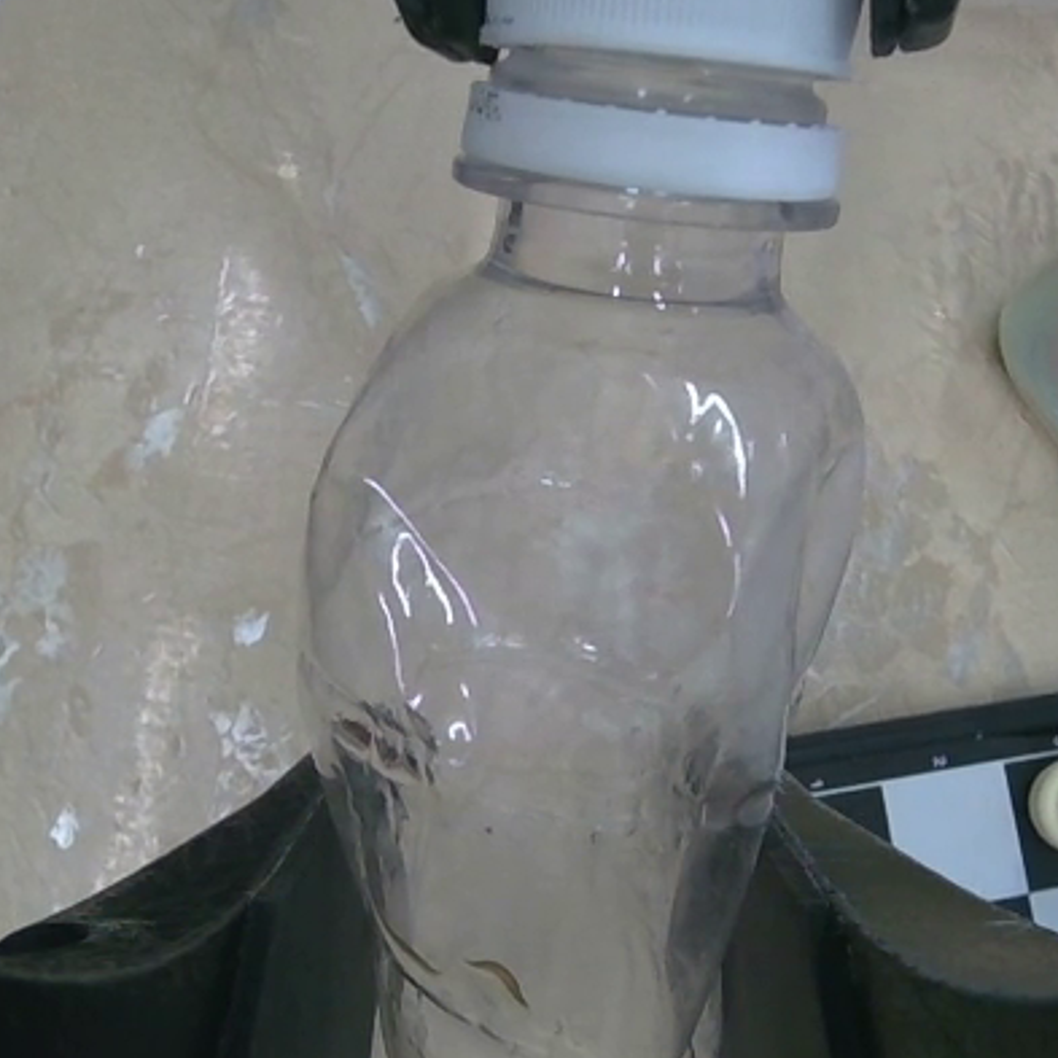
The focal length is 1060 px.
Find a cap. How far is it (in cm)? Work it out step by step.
Pixel: (674, 1)
Endpoints: (488, 14), (857, 14)
Apparent size = 857 − 488 = 369 px
Physical size ≈ 2.7 cm
Distance = focal length × physical size ÷ apparent size = 1060 × 2.7 ÷ 369 = 7.8 cm
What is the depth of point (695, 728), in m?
0.086
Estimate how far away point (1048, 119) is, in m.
0.341
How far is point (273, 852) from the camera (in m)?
0.095
